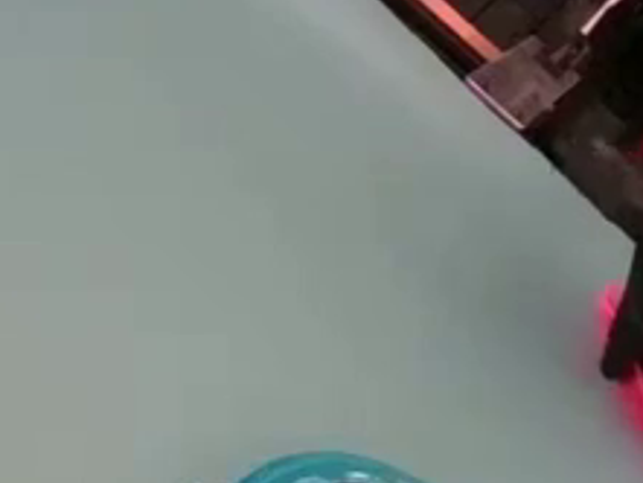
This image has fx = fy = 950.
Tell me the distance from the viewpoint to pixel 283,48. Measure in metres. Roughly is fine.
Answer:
0.57 metres
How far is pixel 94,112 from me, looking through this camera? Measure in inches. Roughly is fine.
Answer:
16 inches
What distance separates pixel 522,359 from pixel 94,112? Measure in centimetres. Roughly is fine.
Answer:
24 centimetres
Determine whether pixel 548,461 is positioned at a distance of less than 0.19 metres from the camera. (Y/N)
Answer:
N
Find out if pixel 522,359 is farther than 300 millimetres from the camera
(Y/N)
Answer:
Y
